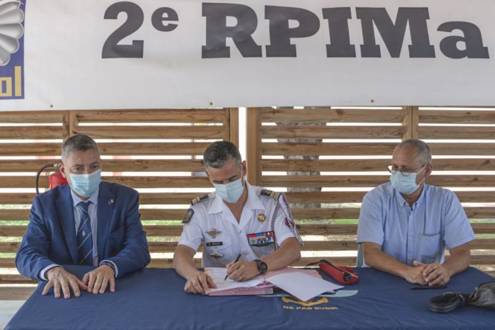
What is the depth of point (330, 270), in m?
2.205
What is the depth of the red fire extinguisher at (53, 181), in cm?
335.0
